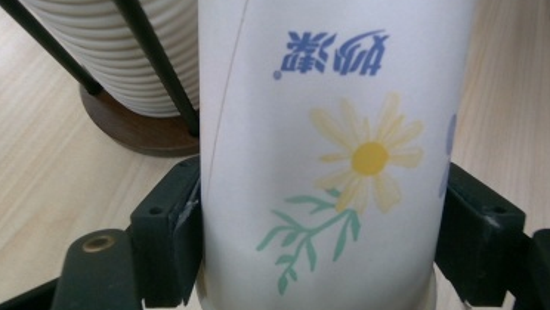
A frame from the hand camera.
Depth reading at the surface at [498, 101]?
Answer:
about 18.9 centimetres
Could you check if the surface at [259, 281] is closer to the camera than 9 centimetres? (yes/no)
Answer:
yes
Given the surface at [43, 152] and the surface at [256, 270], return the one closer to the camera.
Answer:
the surface at [256, 270]
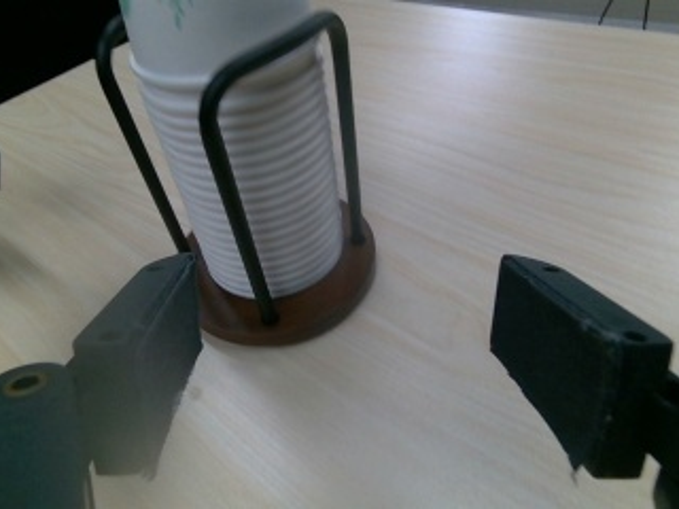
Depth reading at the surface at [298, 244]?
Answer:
about 20.3 centimetres
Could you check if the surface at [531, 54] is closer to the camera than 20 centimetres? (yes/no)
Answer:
no
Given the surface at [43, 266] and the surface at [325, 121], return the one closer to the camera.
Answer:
the surface at [325, 121]
